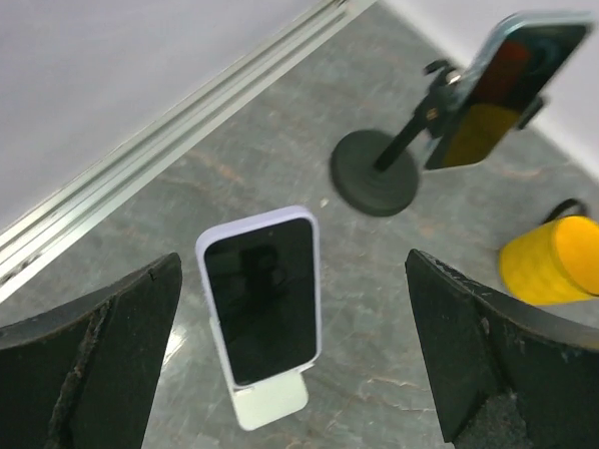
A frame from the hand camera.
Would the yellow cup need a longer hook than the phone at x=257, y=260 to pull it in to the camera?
Yes.
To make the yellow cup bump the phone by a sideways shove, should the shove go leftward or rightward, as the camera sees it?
Leftward.
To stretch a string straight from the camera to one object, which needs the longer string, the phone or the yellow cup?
The yellow cup.
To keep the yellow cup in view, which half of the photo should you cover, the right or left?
Left.
